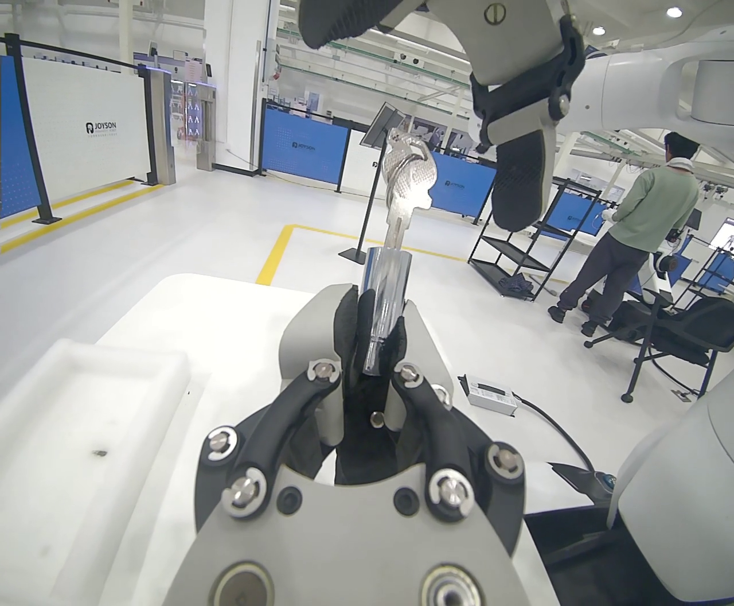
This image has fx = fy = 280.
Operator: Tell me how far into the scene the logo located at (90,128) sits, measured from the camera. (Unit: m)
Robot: 2.161 m
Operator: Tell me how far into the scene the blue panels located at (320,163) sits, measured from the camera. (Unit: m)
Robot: 4.738 m
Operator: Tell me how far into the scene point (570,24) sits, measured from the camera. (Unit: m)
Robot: 0.097 m
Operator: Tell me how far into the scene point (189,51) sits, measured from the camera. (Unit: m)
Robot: 3.912 m
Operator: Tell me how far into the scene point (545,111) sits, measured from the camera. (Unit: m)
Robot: 0.110 m
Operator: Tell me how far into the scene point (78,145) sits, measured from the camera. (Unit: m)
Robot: 2.091 m
